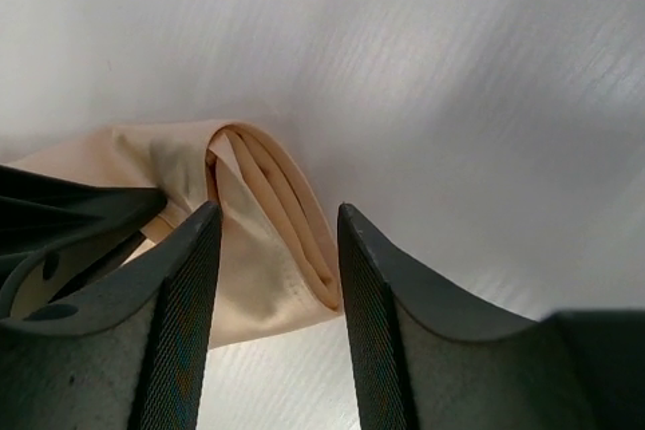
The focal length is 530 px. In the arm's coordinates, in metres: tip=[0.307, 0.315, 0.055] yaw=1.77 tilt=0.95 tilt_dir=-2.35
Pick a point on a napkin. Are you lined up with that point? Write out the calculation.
Napkin: pixel (264, 232)
Where the gripper would land if lowered straight down: (351, 190)
Error right in the picture ≈ -0.022 m
Error up in the picture ≈ -0.015 m
Picture right, in the arm's axes = (cos(yaw), sin(yaw)) = (cos(1.77), sin(1.77)) = (-0.198, 0.980)
Picture up, in the arm's axes = (-sin(yaw), cos(yaw)) = (-0.980, -0.198)
Move = error right × picture right + error up × picture up = -0.022 × (-0.198, 0.980) + (-0.015) × (-0.980, -0.198) = (0.019, -0.019) m
Goal = tip + move = (0.307, 0.315) + (0.019, -0.019) = (0.326, 0.296) m
Length of the move = √(0.019² + (-0.019)²) = 0.027 m
Lined up (within 0.02 m)? 0.027 ≥ 0.02, so no
